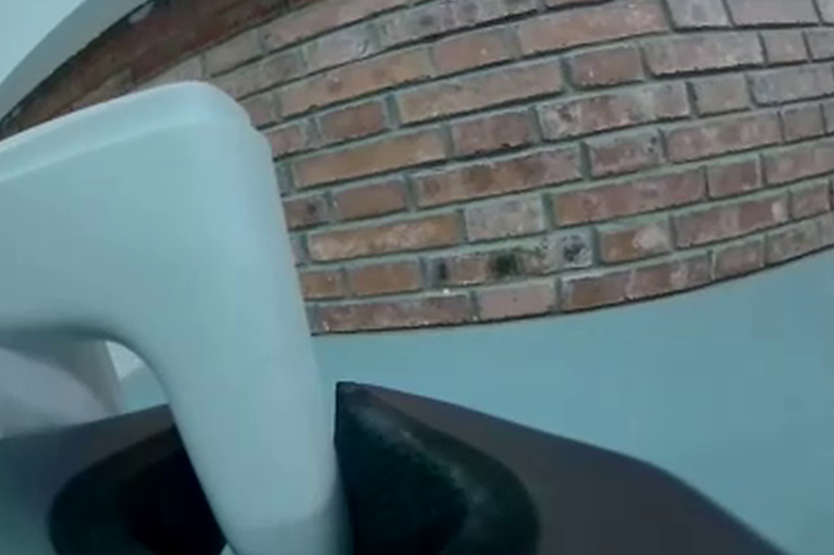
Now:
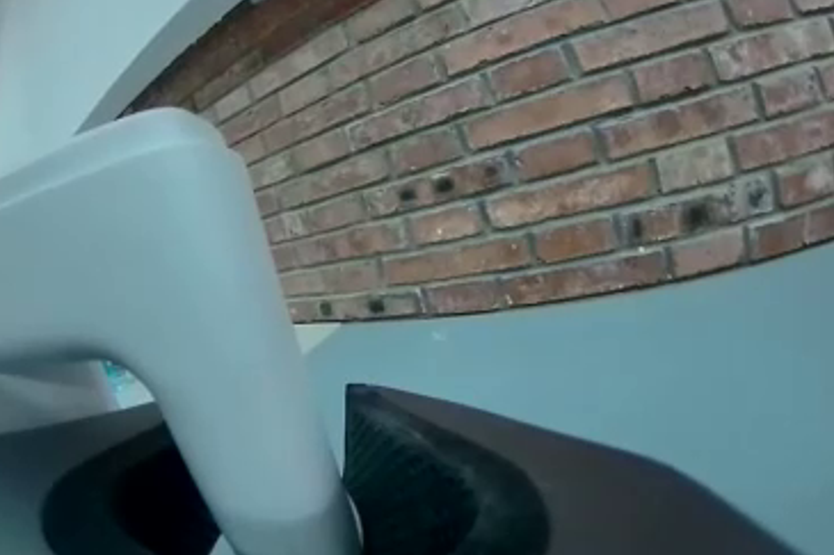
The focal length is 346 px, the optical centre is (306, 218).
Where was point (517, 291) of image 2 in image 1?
[332, 318]
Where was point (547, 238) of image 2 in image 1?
[358, 274]
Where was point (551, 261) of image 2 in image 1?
[362, 295]
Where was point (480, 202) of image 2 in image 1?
[302, 235]
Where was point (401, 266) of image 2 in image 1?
hidden
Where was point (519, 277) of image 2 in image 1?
[334, 306]
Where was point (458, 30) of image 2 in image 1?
[295, 74]
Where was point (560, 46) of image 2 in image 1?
[384, 98]
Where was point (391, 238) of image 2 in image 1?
hidden
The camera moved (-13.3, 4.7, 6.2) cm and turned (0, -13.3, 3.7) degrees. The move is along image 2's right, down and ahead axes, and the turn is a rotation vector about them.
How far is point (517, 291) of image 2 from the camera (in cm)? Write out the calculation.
Same point in image 1: (332, 318)
Lens distortion: too large to triangulate
Estimated depth ≈ 45.9 cm
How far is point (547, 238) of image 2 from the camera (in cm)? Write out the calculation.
Same point in image 1: (358, 274)
Lens distortion: too large to triangulate
Estimated depth ≈ 42.7 cm
